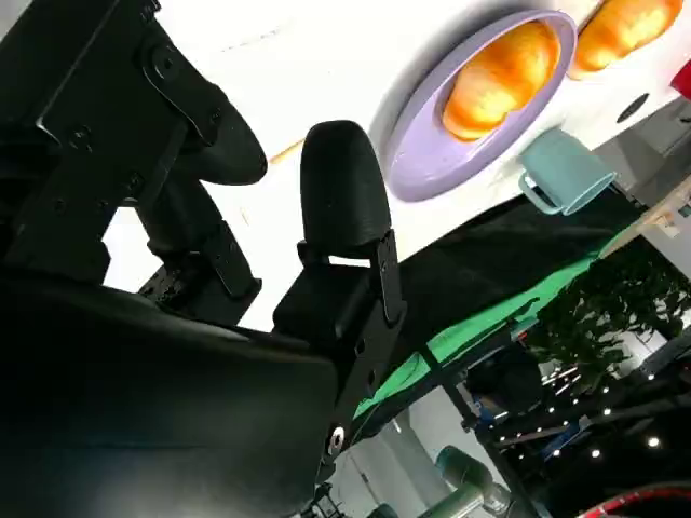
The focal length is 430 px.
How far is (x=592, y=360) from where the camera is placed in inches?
139.07

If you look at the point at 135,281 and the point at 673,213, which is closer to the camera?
the point at 135,281

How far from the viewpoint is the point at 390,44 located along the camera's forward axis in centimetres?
26.5

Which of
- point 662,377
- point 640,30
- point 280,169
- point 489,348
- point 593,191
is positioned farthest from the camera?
point 662,377

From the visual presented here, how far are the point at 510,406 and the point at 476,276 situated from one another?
7.374 ft

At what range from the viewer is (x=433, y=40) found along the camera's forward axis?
0.285 metres

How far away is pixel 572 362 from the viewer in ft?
11.732

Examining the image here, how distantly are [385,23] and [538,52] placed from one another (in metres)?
0.128

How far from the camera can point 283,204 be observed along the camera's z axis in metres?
0.337

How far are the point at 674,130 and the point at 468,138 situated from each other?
5.939ft

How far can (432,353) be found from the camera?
1000mm

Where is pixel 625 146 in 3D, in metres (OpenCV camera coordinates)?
(1.210, -0.509, 1.813)

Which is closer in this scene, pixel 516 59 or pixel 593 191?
pixel 516 59

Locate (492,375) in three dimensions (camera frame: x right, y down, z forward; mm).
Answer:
(994, 759, 2860)

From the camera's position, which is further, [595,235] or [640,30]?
[595,235]

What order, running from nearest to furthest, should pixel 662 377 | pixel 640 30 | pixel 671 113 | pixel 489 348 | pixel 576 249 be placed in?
1. pixel 640 30
2. pixel 576 249
3. pixel 489 348
4. pixel 671 113
5. pixel 662 377

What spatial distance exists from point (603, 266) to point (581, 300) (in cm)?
34.2

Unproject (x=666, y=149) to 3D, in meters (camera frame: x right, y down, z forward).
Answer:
(1.299, -0.463, 1.697)

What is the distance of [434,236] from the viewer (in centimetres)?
61.5

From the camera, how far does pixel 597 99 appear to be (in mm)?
547

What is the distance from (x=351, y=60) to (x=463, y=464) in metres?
1.396

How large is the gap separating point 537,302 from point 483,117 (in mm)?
1005

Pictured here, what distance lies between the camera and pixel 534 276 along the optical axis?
985 millimetres
